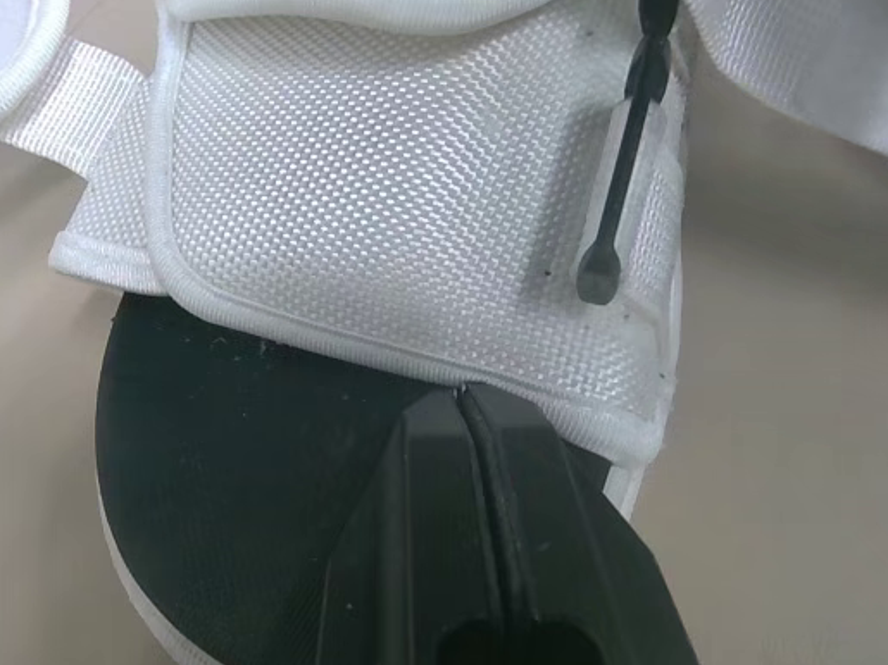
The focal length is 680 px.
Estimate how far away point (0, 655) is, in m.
0.113
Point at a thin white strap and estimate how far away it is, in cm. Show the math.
Pixel: (64, 119)
Endpoints: (39, 156), (102, 51)
Apparent size = sqrt((102 - 39)**2 + (156 - 51)**2) = 122 px
Physical size ~ 2.3 cm
Distance from the camera = focal length * physical size / apparent size = 680 * 2.3 / 122 = 12.8 cm
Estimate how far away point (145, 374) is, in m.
0.112
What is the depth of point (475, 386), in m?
0.096
